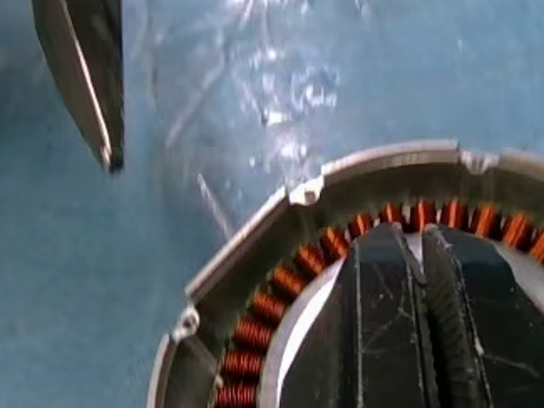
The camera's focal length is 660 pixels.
Question: Please report the distance between the lens and pixel (277, 218). In centimeters, please. Return JSON.
Answer: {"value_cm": 13}

Question: Check whether pixel (422, 219) lies at a greater depth than pixel (315, 89). Return JSON.
Answer: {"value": false}

Question: Check whether the distance from the camera to pixel (193, 47) is below 50 centimetres. Return JSON.
Answer: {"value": true}

Question: Please report the distance between the lens and pixel (412, 173). In centimeters, please. Return JSON.
Answer: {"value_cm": 13}

Question: Range to pixel (429, 402)? In centimeters, please. Return JSON.
Answer: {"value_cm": 6}

Question: How far is pixel (12, 345) from where the picture was taken? In centimeters, please. Return JSON.
Answer: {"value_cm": 17}

